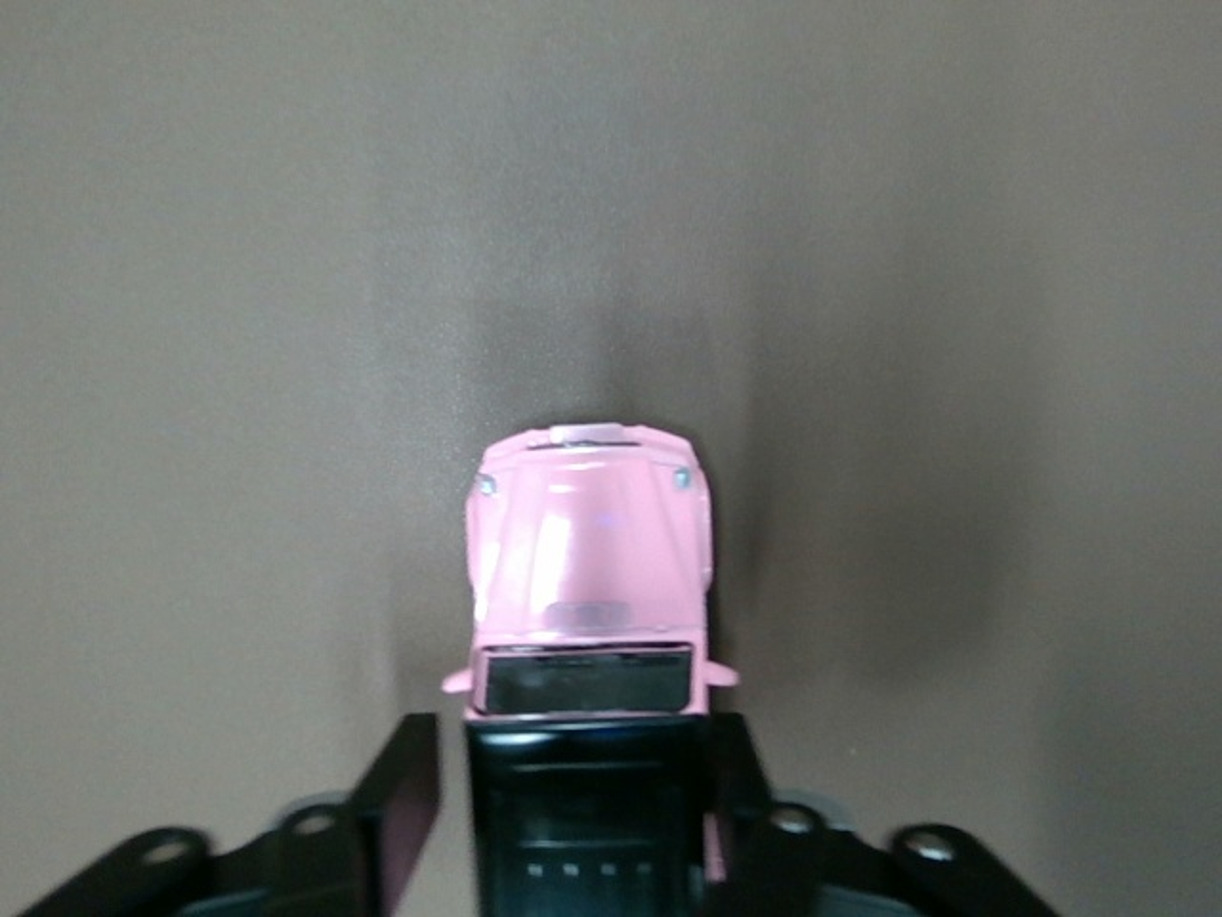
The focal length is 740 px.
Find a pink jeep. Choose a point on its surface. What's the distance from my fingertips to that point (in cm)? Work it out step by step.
Where the fingertips would meet: at (570, 746), depth ≈ 16.4 cm
Pink jeep: at (587, 516), depth ≈ 13.6 cm
Ahead = object depth − fingertip depth = 13.6 − 16.4 = -2.8 cm
Right of the fingertips ≈ 0.5 cm
Down from the fingertips ≈ -5.3 cm
Total distance = √(ahead² + right² + down²) = √((-2.8)² + 0.5² + (-5.3)²) = 6.0 cm
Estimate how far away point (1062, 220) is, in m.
0.154
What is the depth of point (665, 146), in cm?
15.6
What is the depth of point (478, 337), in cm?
16.0
